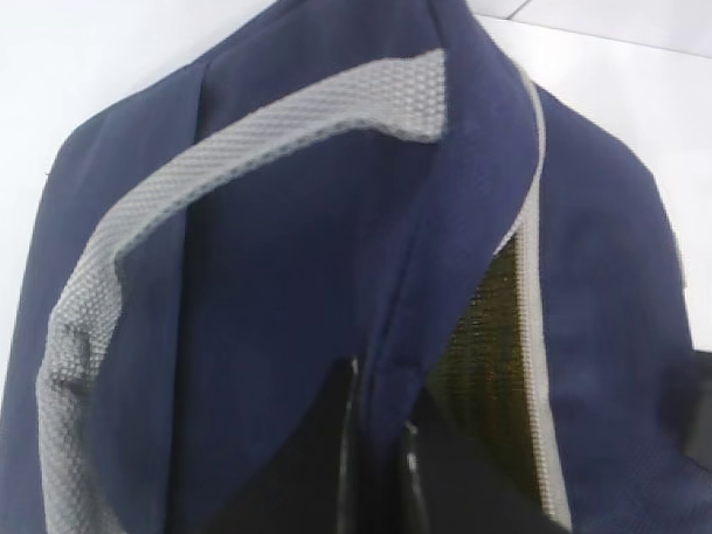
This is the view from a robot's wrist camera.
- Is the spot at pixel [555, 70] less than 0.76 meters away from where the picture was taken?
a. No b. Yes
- b.
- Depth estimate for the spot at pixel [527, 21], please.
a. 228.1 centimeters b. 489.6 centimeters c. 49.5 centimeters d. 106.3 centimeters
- c.
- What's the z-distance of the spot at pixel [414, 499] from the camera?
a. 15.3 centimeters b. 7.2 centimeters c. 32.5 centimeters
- b.
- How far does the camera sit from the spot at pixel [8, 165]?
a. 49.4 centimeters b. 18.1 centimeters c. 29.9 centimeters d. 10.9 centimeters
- c.
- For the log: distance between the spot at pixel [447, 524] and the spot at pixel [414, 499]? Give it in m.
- 0.007 meters
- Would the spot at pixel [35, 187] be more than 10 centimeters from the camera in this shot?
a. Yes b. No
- a.
